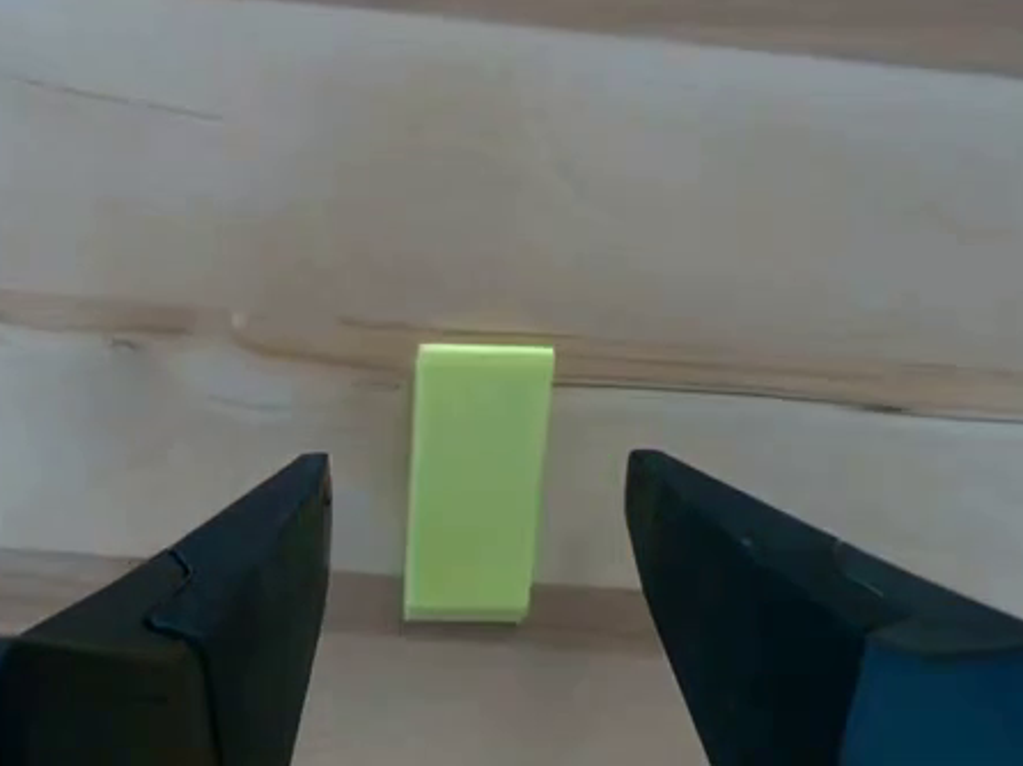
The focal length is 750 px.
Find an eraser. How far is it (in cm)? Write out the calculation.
Position in the image: (485, 384)
Opposite edges: (412, 479), (540, 485)
Apparent span = √((540 − 412)² + (485 − 479)²) = 128 px
Physical span ≈ 2.0 cm
Distance = focal length × physical span / apparent span = 750 × 2.0 / 128 = 11.7 cm
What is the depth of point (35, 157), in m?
0.109
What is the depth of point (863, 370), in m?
0.126
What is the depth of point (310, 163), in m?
0.111
